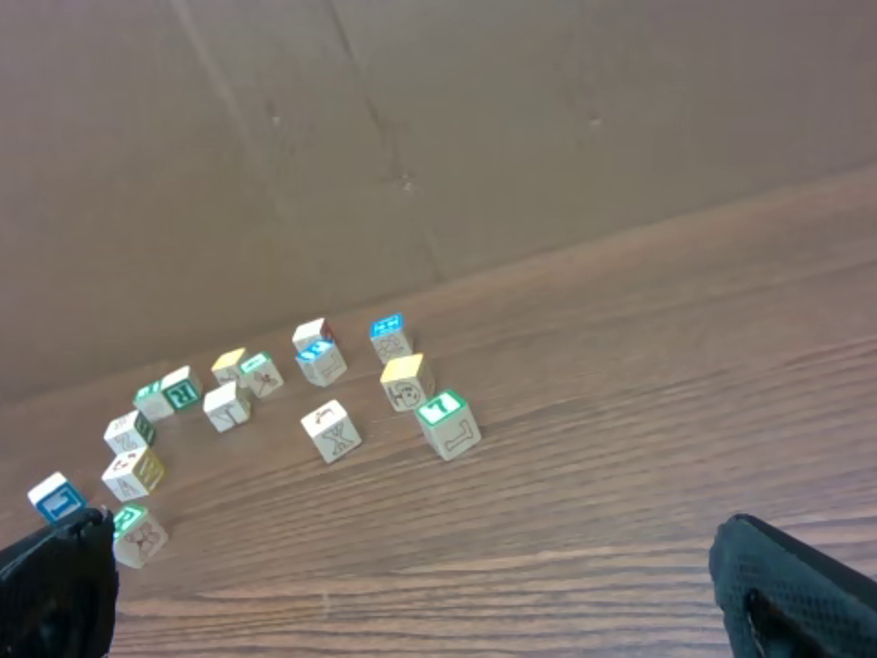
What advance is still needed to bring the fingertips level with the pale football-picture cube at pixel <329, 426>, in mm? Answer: 290 mm.
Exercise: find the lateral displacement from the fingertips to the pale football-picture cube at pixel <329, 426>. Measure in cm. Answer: 7.6 cm left.
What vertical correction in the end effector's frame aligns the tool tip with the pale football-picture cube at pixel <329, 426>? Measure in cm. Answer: 17.4 cm down.
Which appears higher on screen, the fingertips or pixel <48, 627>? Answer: The fingertips.
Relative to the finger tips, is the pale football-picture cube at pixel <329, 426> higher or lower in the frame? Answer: Higher.
